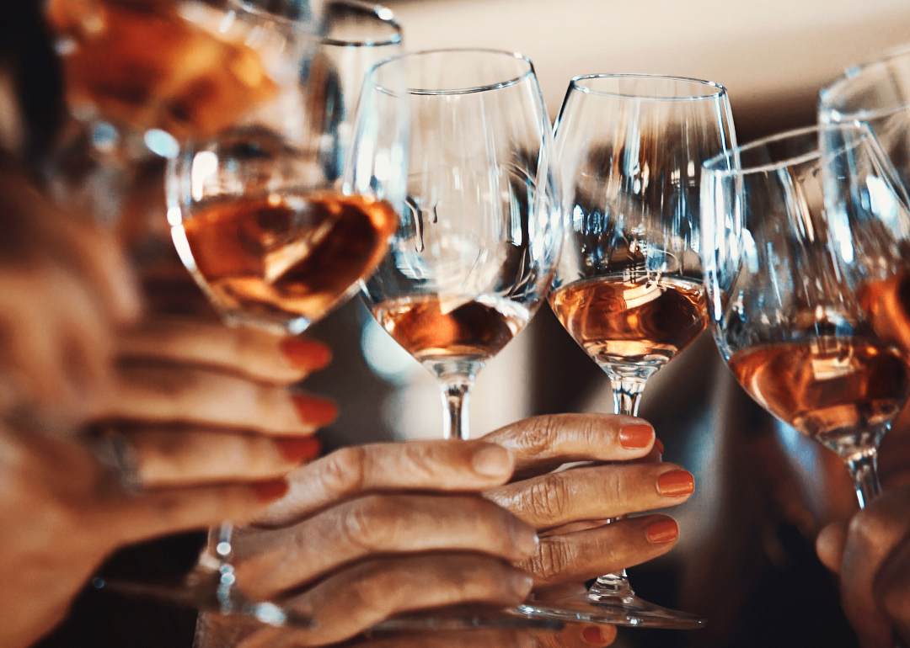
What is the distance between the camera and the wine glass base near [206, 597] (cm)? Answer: 36.5
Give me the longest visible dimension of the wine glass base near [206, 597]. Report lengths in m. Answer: 0.067
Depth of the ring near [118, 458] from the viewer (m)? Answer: 0.338
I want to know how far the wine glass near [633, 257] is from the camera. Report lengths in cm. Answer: 51.1
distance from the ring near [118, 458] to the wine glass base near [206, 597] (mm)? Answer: 56
